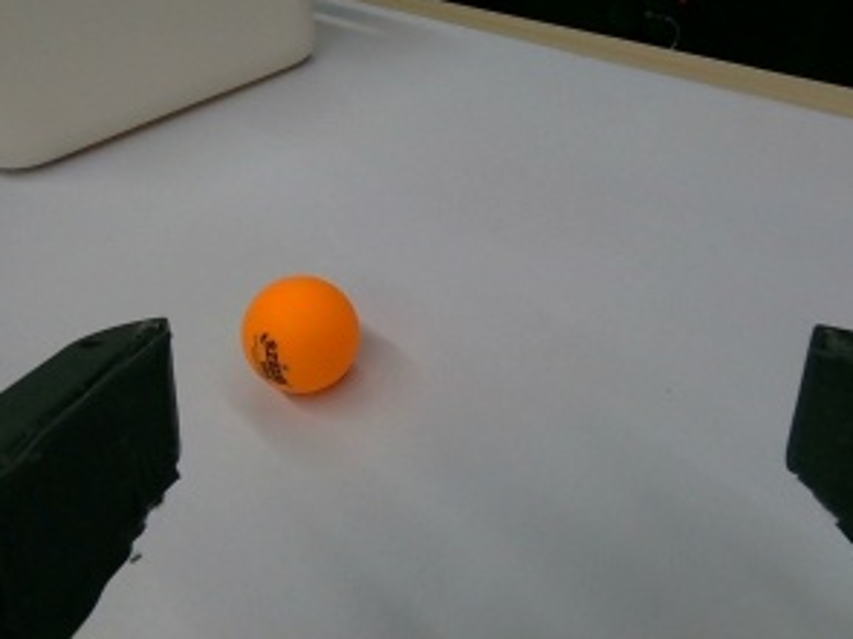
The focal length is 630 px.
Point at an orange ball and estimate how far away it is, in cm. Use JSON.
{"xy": [302, 322], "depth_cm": 20.2}
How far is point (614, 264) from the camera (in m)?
0.260
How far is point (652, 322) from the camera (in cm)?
23.2
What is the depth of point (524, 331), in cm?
23.7
